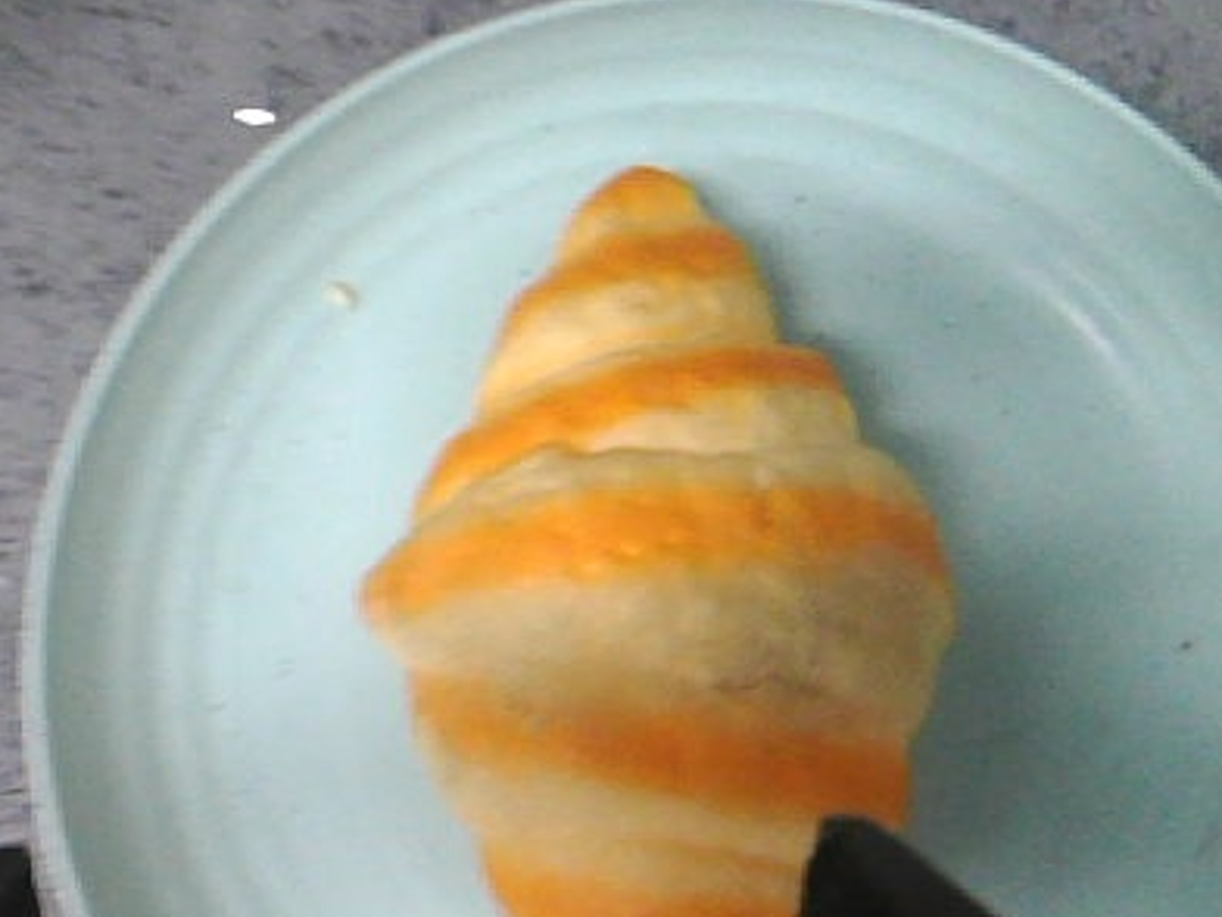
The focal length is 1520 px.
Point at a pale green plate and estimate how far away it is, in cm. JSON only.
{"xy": [1164, 750], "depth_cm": 23.6}
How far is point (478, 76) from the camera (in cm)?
25.0
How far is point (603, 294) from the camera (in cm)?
22.7
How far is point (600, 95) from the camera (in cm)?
25.5
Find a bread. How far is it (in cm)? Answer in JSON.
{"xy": [659, 603], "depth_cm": 20.2}
